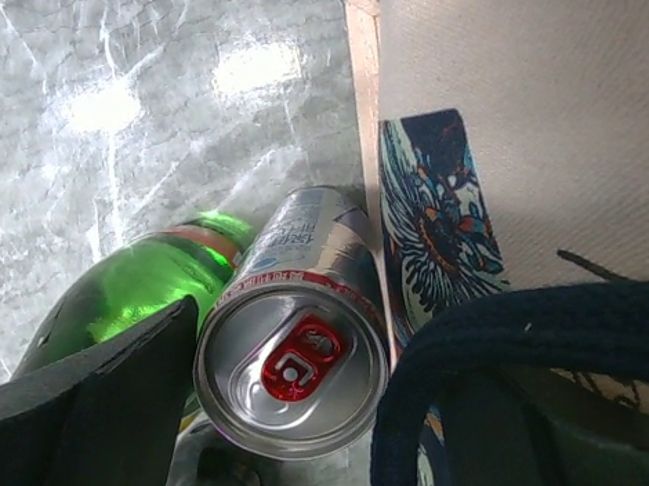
1. Check whether the distance from the camera to the spot at pixel <147, 374> is below 2 in. (yes/no)
No.
2. Check whether the distance from the camera to the spot at pixel <68, 156> is below 20 in. (yes/no)
Yes.
3. Check whether the distance from the camera to the spot at pixel <467, 425> is below 3 in. (yes/no)
No.
4. Check whether the distance from the camera to the spot at pixel <166, 350> is below 4 in. (yes/no)
No.
5. Check whether the distance from the camera to the spot at pixel <253, 264> is below 4 in. (yes/no)
No.
6. Check whether the distance from the camera to the spot at pixel <247, 332> is below 10 in. (yes/no)
Yes.
